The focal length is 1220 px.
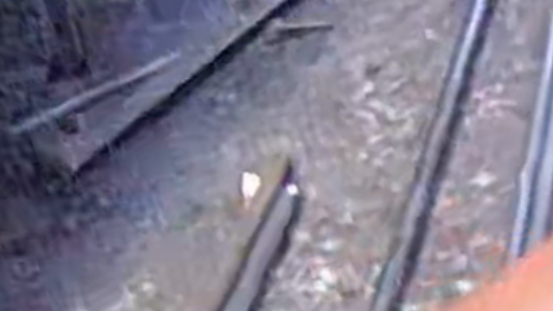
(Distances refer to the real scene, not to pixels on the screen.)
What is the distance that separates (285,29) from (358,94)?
0.069 meters

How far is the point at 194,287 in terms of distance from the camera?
1.948 ft

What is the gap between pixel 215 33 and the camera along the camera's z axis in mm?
714

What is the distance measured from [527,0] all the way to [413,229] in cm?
19.5

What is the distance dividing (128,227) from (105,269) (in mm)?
29

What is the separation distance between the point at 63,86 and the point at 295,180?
14.2cm

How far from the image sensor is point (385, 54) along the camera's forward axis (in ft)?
2.330

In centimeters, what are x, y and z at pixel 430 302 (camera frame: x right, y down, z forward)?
(7.4, 7.0, 57.8)

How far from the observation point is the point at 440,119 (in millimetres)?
669

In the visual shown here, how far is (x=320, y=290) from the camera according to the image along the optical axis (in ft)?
1.917

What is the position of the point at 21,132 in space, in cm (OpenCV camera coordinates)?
(-13.5, -1.2, 65.0)

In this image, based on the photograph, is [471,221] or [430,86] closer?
[471,221]

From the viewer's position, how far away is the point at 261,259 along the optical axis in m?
0.601

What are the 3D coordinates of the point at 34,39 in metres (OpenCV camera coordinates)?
(-0.135, -0.065, 0.690)

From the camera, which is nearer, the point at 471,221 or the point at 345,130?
the point at 471,221

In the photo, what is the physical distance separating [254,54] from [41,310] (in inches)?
8.28

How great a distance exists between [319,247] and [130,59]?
173 mm

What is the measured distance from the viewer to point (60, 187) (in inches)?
24.98

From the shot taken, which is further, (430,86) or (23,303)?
(430,86)

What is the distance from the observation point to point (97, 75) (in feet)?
2.262

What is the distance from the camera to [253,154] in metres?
0.657
